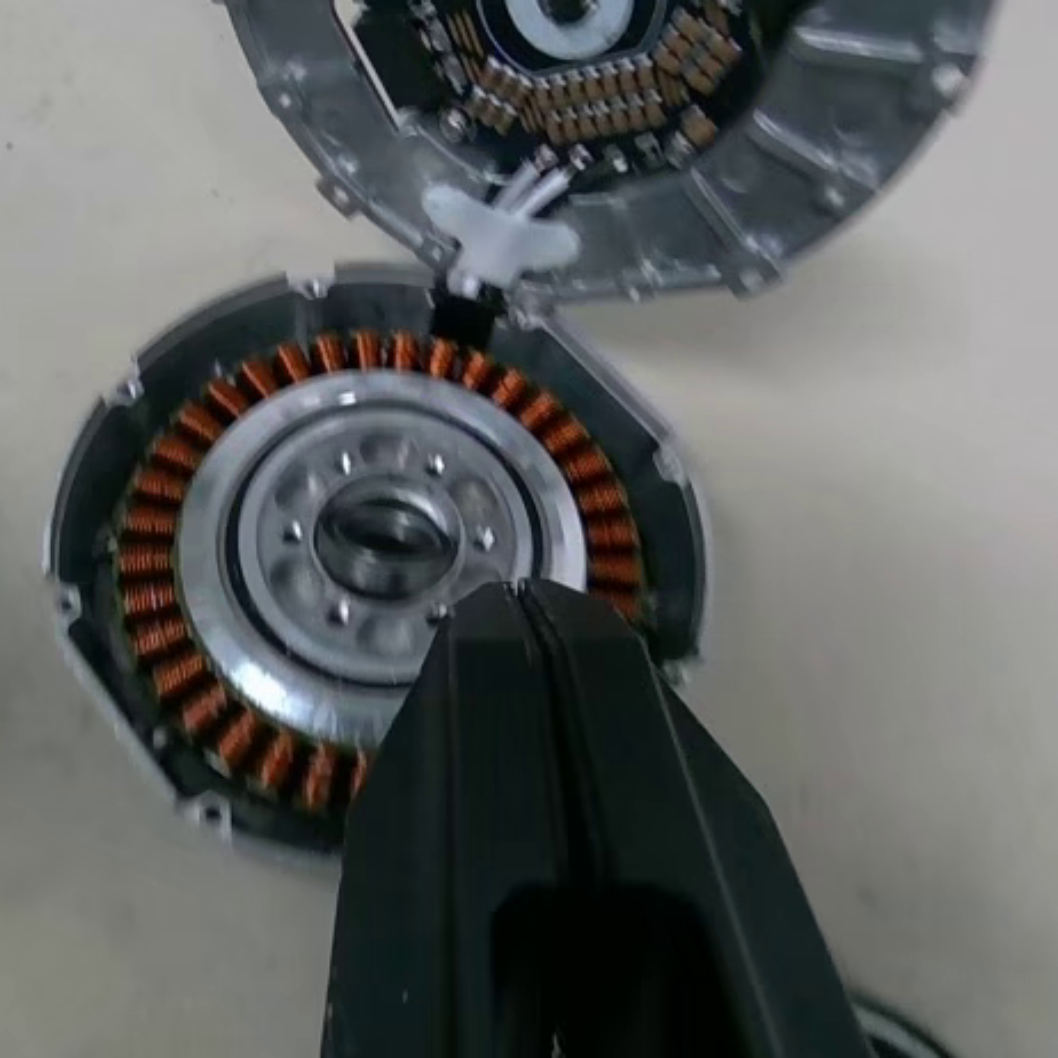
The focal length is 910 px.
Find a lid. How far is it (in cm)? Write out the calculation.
Location: (566, 129)
Opposite edges: (289, 130), (930, 130)
Span in the image = 930 - 289 = 641 px
Physical span: about 8.8 cm
Depth = focal length * physical span / span in the image = 910 * 8.8 / 641 = 12.5 cm
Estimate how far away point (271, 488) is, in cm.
13.6
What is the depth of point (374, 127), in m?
0.14
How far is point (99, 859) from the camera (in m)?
0.13
